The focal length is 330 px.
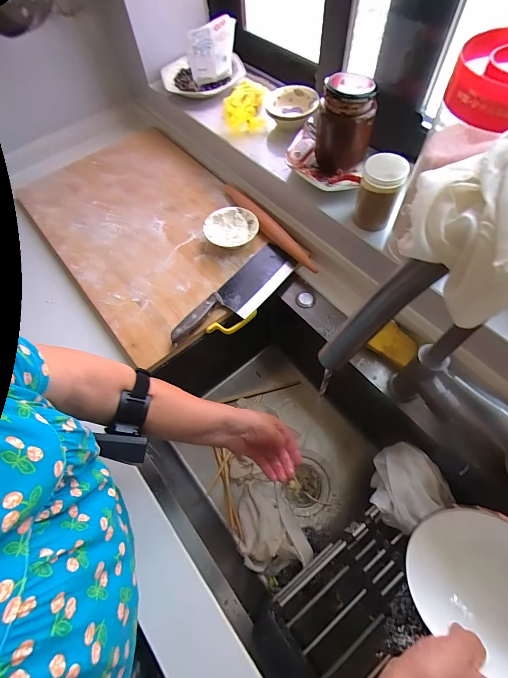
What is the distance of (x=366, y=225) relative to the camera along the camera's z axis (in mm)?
579

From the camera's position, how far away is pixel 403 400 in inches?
21.49

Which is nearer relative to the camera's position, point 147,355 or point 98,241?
point 147,355

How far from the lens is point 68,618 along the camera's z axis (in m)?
0.216

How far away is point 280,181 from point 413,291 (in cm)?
54.5

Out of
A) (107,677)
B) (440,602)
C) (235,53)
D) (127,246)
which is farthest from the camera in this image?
(235,53)

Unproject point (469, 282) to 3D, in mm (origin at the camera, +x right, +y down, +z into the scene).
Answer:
(111, -29, 169)

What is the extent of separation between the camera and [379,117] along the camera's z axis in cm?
56.9

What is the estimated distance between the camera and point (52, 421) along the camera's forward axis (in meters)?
0.275

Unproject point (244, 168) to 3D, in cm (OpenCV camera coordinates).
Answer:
(-2.1, -37.6, 72.2)

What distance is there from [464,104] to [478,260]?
0.274m

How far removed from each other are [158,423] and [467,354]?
0.473 metres

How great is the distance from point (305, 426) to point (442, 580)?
411 mm

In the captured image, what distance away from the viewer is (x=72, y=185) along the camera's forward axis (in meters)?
0.831

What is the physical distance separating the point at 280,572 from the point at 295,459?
0.240m

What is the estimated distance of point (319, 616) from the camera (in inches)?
22.49

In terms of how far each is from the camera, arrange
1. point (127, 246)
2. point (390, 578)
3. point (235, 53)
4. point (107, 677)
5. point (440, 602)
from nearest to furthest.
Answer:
point (107, 677) → point (440, 602) → point (390, 578) → point (127, 246) → point (235, 53)

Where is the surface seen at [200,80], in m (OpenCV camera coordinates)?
(-0.129, -0.630, 0.798)

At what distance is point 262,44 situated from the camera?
783 millimetres

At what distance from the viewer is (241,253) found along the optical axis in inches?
27.27

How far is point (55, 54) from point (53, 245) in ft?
1.472

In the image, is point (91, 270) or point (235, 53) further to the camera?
point (235, 53)

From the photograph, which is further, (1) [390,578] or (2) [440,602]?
(1) [390,578]
